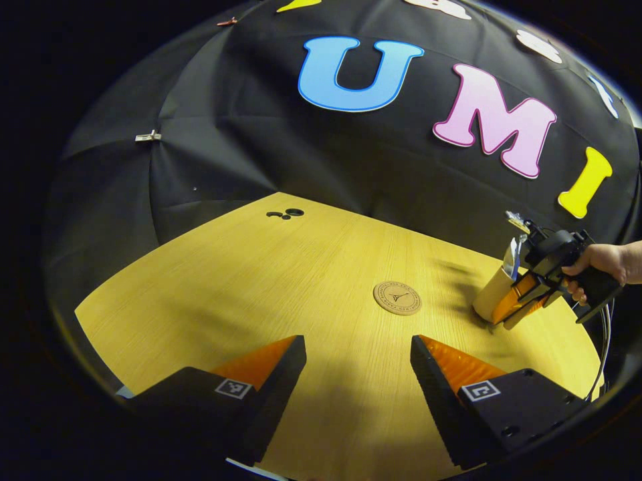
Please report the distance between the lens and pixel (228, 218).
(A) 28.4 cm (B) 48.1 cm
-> (B)
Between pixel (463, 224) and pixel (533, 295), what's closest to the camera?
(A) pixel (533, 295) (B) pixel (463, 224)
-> (A)
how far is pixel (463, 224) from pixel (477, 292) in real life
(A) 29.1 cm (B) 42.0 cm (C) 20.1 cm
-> (A)
